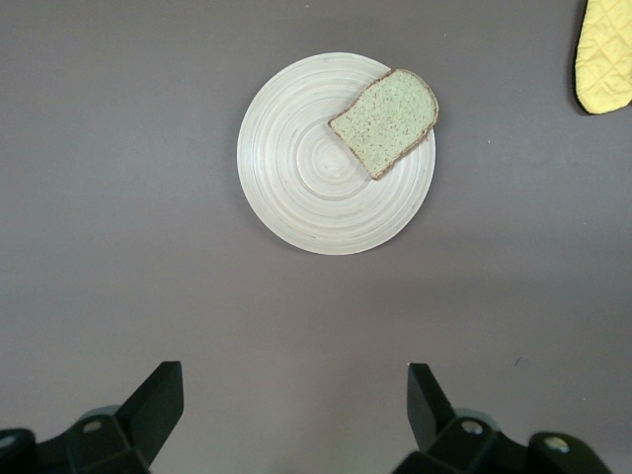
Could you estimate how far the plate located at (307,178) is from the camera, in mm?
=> 618
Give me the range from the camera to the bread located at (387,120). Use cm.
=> 57
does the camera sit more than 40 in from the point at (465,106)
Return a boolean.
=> False
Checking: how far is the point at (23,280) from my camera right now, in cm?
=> 66
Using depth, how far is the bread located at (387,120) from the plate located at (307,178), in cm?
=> 15
